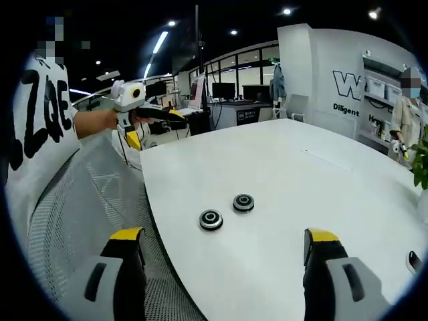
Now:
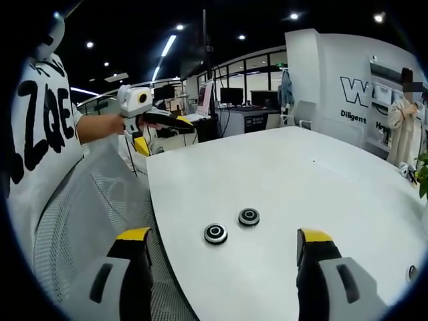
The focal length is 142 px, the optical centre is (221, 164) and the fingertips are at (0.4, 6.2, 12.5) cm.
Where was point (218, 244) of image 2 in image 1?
[213, 229]
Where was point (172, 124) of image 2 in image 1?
[165, 118]
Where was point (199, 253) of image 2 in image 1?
[195, 239]
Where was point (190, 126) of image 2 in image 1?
[182, 119]
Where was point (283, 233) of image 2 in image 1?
[279, 218]
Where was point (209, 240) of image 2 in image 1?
[204, 226]
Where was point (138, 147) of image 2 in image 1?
[130, 142]
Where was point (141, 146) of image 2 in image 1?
[133, 141]
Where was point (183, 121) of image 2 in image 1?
[176, 114]
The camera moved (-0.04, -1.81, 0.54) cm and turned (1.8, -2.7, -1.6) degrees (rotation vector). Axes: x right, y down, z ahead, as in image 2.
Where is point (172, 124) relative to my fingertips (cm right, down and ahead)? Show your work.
In image 1: (165, 118)
Lens distortion: small
With the camera's turn undone = (165, 118) rotated by (-1.8, 2.7, 1.6) degrees = (174, 122)
Parallax in x = 174 - 172 = 2 px, too small to triangulate
Depth ~ 31.0 cm
Right of the camera ~ -11.3 cm
Down from the camera ~ -9.4 cm
Offset = (right, down, depth) - fingertips = (-11.3, -9.4, 31.0) - (0.4, 6.2, 12.5) = (-11.7, -15.6, 18.5) cm
Is that point where the fingertips would close? no
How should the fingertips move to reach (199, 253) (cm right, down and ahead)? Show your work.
In image 1: (195, 239)
Lens distortion: too large to triangulate
Depth ~ 21.0 cm
Right of the camera ~ -3.7 cm
Down from the camera ~ 15.4 cm
Offset = (right, down, depth) - fingertips = (-3.7, 15.4, 21.0) - (0.4, 6.2, 12.5) = (-4.1, 9.2, 8.5) cm
Is that point where the fingertips would close? no
